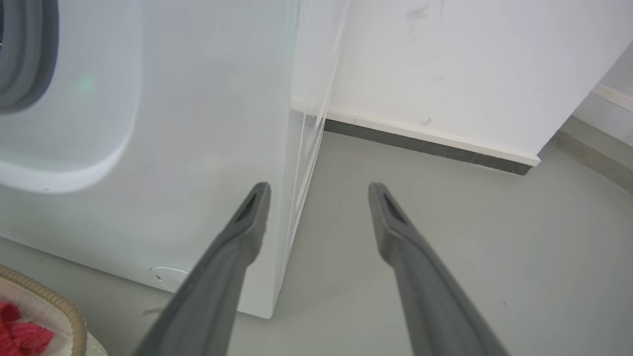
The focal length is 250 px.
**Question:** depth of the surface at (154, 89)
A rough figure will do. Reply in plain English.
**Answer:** Roughly 0.13 m from the viewpoint.

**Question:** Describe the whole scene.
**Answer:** Two dark gripper fingers reach into view above a plain grey floor. A white front-loading appliance, which looks like a washing machine, stands on the left with part of its round door showing, and a white wall or panel is behind it. In the bottom left corner is part of a basket with red fabric inside.

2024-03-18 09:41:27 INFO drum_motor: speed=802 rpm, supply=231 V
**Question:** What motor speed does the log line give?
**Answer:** The log line gives a motor speed of 802 rpm.

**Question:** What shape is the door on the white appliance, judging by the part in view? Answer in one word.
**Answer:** Round

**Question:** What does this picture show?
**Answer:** It shows a gripper's view of a grey floor beside a white appliance that looks like a washing machine, with a basket of red fabric partly in view.

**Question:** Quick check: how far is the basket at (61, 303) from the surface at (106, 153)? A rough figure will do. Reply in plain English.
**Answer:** Straight line: 0.19 m.

